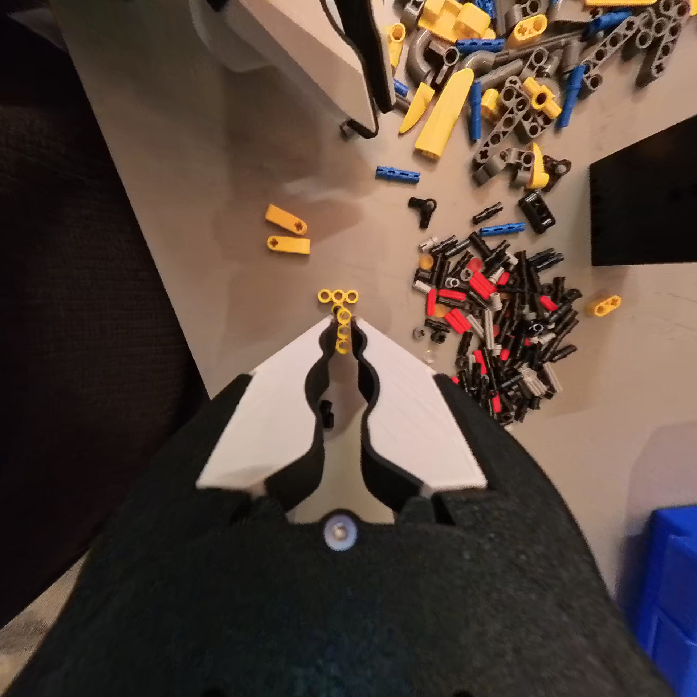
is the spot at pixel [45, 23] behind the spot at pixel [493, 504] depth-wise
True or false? True.
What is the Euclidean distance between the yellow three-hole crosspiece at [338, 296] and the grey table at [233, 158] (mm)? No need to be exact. Straight line: 94 mm.
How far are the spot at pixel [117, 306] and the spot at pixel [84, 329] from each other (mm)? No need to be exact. Just about 20 mm.
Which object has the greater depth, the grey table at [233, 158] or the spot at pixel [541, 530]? The grey table at [233, 158] sits farther back.
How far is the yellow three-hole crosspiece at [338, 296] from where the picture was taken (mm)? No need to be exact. About 179 mm.
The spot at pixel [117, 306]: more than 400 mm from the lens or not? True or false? False.
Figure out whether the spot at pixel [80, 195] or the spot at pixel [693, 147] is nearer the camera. The spot at pixel [693, 147] is closer to the camera.
